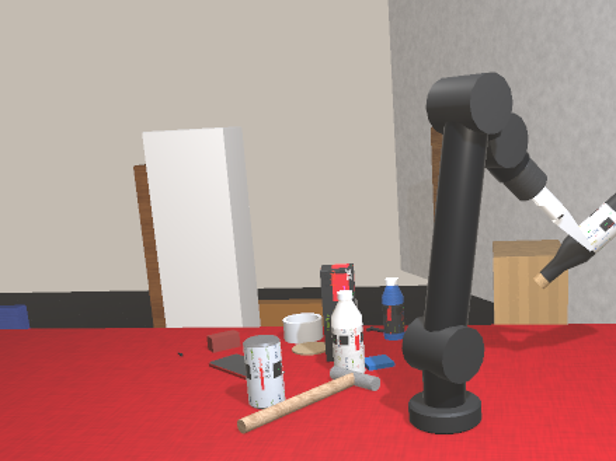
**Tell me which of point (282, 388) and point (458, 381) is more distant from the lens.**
Of the pair point (282, 388) and point (458, 381), the one farther out is point (282, 388).

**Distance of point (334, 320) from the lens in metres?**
The z-distance from the camera to point (334, 320) is 1.38 m.

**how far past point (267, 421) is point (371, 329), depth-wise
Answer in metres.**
Seen from the camera, point (371, 329) lies further off than point (267, 421) by about 0.50 m.

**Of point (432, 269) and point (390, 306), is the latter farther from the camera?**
Yes

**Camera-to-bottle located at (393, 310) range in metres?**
The z-distance from the camera to the bottle located at (393, 310) is 1.59 m.

